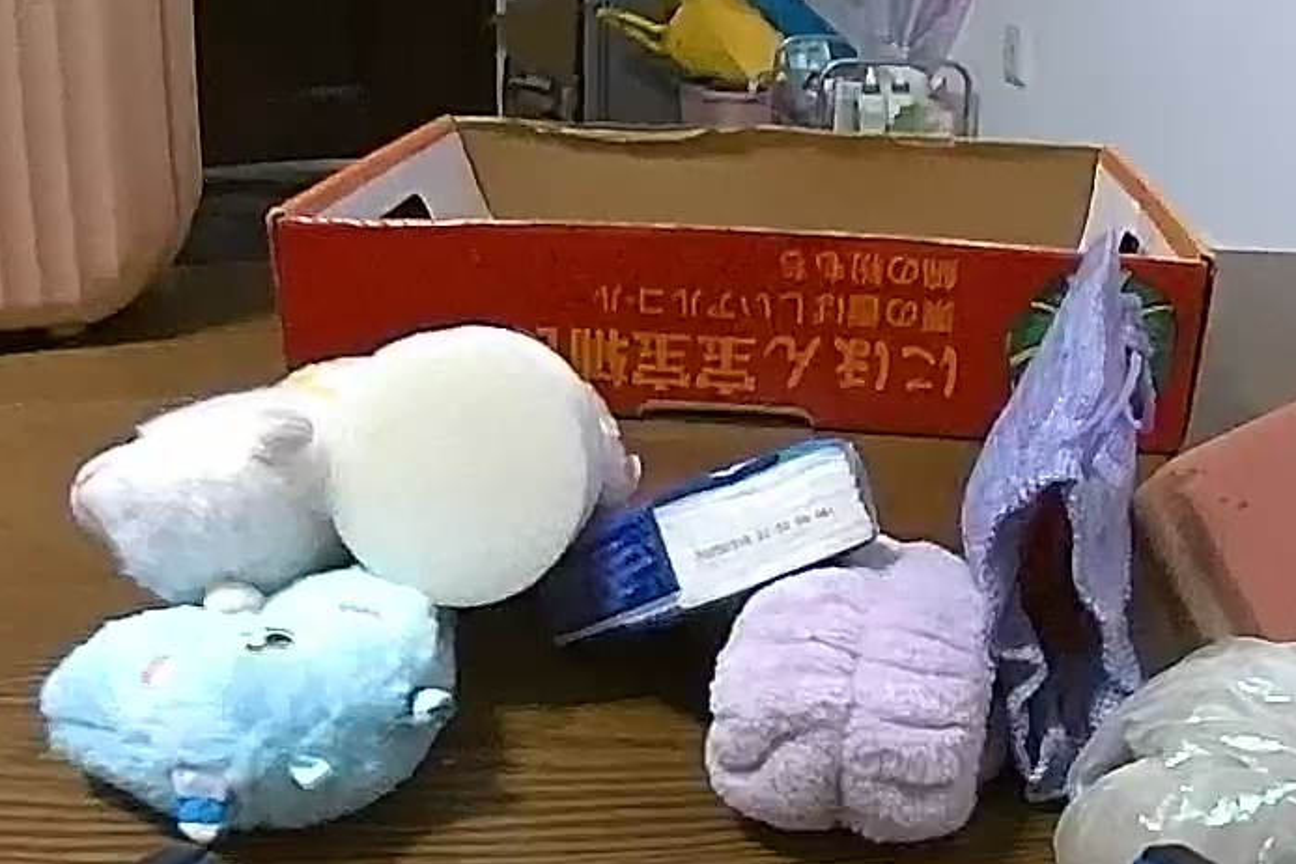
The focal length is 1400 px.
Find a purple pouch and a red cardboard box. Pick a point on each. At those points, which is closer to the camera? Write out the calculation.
Purple pouch: at (1070, 521), depth ≈ 26.0 cm
Red cardboard box: at (744, 278), depth ≈ 46.2 cm
Comparison: 26.0 < 46.2
Closer: purple pouch
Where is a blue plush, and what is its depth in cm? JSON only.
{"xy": [249, 698], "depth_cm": 26.0}
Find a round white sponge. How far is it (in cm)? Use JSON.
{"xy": [464, 465], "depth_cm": 30.1}
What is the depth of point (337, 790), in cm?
26.5
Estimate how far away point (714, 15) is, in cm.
264.5
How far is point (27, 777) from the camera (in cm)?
29.0
